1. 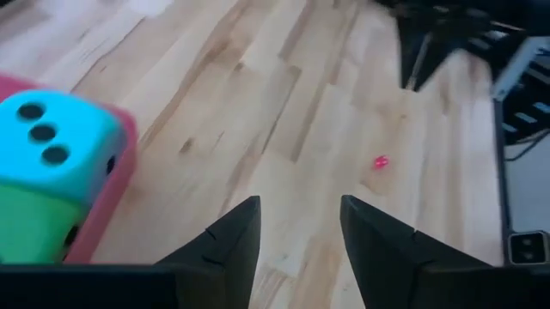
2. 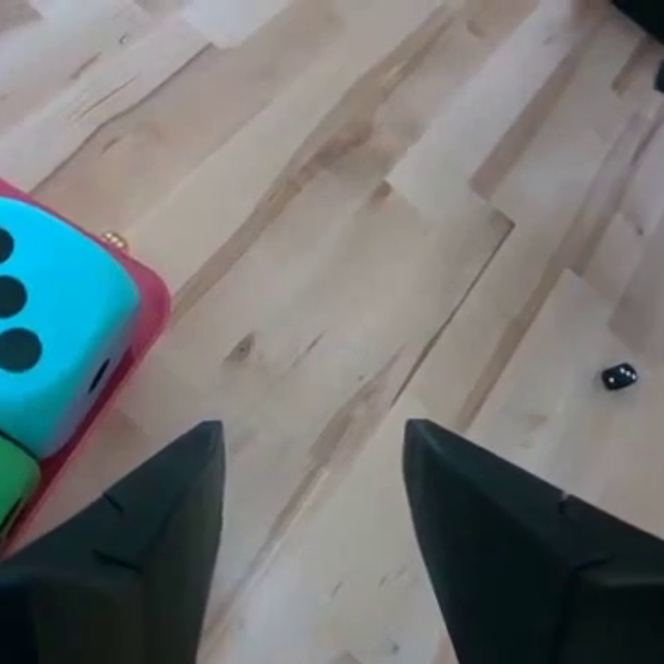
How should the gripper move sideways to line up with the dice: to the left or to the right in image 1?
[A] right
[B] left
B
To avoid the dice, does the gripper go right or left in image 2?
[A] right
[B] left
A
